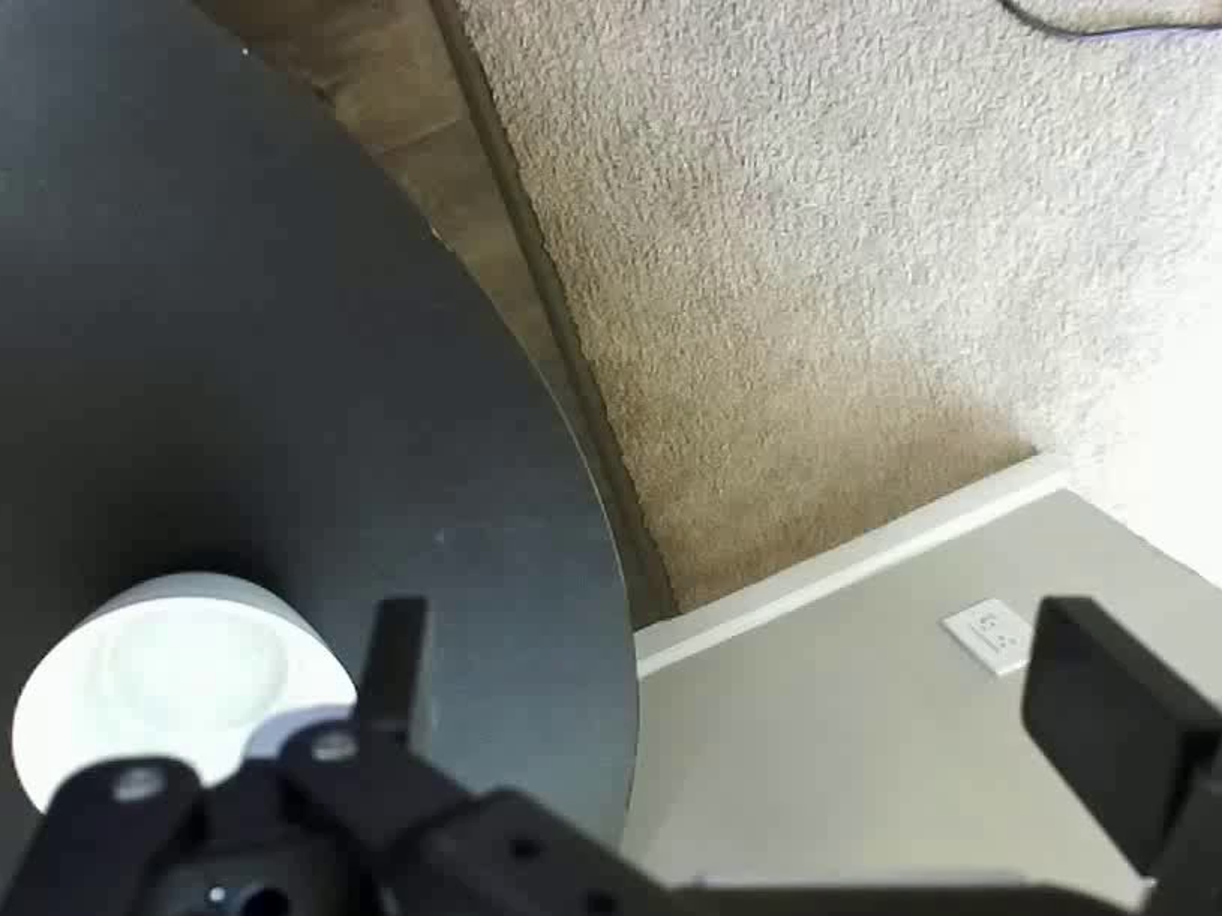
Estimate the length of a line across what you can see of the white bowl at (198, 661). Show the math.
Actual size ≈ 15.5 cm
Edge pixels: (17, 770), (299, 617)
Size in pixels = √((299 - 17)² + (770 - 617)²) = 321 px
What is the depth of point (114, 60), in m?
0.468
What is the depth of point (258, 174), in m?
0.498
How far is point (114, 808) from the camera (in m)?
0.103
